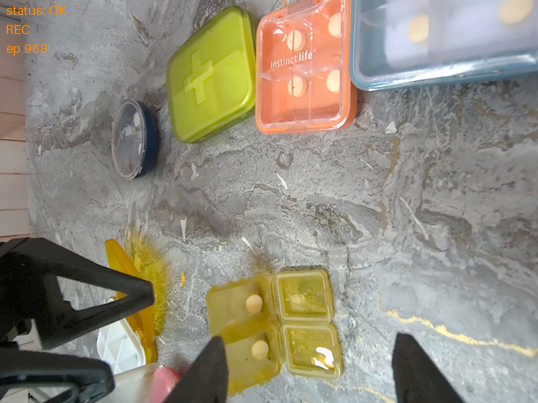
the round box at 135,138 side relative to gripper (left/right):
left
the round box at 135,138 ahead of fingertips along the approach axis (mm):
223
